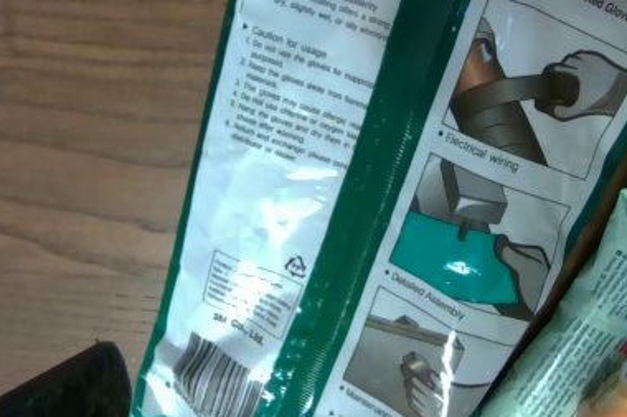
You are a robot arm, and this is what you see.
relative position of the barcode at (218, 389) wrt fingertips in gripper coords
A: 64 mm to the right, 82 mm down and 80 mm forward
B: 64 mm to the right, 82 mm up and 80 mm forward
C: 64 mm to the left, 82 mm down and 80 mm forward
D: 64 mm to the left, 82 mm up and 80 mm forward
C

